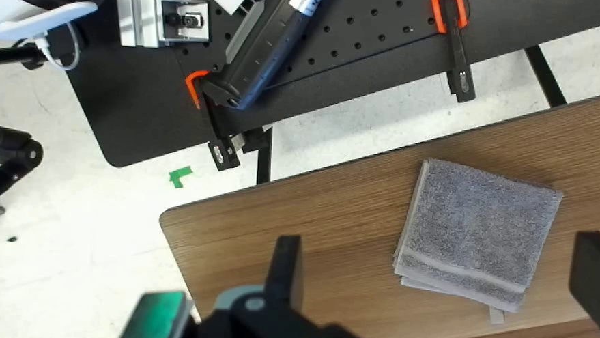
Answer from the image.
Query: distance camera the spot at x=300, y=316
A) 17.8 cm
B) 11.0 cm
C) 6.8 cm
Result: B
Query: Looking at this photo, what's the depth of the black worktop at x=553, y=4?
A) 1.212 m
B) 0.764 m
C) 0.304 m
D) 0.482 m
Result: D
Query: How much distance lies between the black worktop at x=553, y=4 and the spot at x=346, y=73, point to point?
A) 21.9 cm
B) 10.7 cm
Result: A
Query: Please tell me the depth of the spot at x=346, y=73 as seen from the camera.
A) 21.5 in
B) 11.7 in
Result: A
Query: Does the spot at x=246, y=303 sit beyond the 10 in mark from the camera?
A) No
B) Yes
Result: A
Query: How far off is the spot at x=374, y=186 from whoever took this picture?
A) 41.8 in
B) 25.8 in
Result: B
